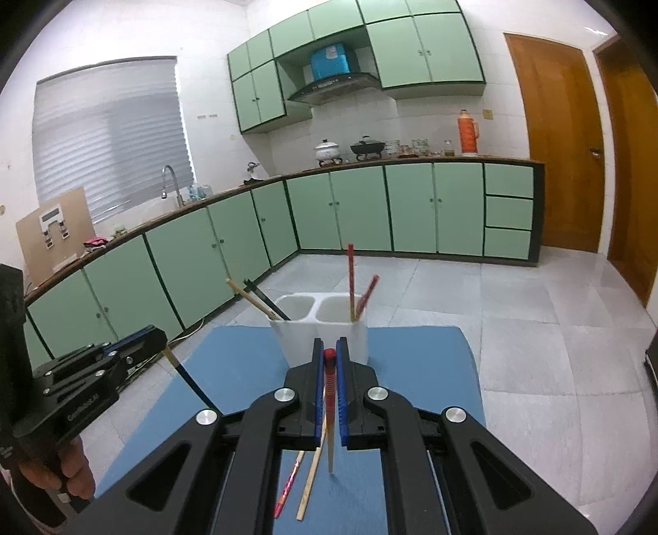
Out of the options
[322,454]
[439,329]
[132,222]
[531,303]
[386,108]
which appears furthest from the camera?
[386,108]

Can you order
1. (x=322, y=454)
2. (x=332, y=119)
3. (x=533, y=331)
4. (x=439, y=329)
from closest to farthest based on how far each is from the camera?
(x=322, y=454) < (x=439, y=329) < (x=533, y=331) < (x=332, y=119)

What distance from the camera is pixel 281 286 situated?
1896mm

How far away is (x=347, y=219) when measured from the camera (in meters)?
2.044

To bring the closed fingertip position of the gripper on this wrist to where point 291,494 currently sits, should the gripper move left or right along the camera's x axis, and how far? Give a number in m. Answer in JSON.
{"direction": "left", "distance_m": 0.046}

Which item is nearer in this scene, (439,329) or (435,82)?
(439,329)

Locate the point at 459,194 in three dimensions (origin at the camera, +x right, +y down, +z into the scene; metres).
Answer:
(0.893, -0.586, 1.503)

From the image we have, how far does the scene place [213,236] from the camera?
5.119 feet

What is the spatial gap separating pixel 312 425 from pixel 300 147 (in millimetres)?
2837

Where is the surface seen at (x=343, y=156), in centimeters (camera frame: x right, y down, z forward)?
(14.5, -123.2, 230.1)

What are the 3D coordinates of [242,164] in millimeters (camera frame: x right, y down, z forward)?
(-895, -1197, 2315)

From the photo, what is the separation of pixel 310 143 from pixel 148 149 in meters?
1.623

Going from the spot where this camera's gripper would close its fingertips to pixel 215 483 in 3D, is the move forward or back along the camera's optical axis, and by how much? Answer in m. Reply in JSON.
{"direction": "back", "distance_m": 0.084}

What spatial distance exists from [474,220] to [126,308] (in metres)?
2.272

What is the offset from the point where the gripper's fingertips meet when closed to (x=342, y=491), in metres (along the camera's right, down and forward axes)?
(0.015, 0.213, 0.091)

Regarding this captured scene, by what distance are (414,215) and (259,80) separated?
194.4 centimetres

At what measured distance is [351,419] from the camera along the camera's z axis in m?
0.068

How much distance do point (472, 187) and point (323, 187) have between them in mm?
1174

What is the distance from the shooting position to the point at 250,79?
182.7 centimetres

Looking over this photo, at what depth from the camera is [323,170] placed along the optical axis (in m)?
1.917

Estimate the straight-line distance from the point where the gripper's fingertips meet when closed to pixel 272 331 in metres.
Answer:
0.440

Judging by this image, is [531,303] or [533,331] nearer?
[533,331]

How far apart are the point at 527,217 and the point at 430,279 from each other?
2.815 feet

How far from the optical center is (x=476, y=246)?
160.6 centimetres

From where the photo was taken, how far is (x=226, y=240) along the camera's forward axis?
1660mm

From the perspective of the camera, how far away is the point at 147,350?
0.141 m
